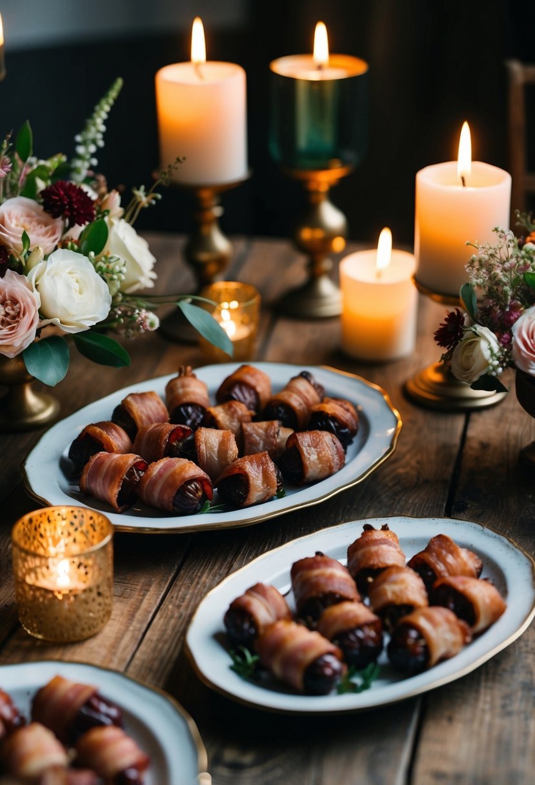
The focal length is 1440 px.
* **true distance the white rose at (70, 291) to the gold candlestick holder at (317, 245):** 0.380 m.
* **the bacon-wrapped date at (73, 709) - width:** 0.034 m.
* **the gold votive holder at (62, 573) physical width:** 0.059 m.
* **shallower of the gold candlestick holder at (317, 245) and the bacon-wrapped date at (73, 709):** The bacon-wrapped date.
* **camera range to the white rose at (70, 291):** 1.027 m.
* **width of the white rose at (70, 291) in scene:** 0.057 m.
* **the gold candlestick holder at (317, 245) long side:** 0.139 m.
